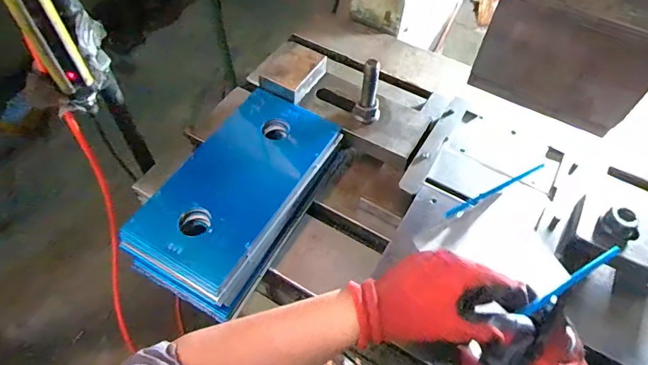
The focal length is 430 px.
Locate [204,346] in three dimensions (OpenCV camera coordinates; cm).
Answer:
(-10.9, 14.9, 39.0)

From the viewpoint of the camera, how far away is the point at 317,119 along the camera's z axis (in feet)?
2.041

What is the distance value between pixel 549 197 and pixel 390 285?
0.302 m

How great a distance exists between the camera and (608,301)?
0.539 meters

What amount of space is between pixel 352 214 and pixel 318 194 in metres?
0.057

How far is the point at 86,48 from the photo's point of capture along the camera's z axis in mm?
511

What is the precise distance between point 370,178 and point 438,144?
0.106m

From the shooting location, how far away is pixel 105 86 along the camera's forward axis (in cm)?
57.3

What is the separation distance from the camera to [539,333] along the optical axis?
410 millimetres

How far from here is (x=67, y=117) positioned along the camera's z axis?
1.849 feet

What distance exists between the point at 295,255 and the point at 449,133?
27.7 centimetres

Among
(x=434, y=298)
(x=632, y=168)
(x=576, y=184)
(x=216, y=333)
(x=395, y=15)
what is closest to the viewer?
(x=434, y=298)

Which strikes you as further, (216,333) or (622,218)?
(622,218)

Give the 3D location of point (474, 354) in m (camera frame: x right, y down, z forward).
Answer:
(0.145, 0.166, 0.415)

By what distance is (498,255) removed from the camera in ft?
1.627

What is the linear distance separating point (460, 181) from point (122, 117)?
0.500 m

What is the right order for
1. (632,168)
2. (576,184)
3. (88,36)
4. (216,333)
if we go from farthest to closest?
(632,168) > (576,184) > (88,36) > (216,333)

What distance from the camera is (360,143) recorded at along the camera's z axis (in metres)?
0.611

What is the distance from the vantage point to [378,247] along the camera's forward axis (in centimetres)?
50.3

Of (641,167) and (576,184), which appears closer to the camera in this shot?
(576,184)

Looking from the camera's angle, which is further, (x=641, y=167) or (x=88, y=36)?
(x=641, y=167)

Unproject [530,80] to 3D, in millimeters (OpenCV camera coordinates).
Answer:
(213, -105, 442)

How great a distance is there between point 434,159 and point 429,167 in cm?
1.7
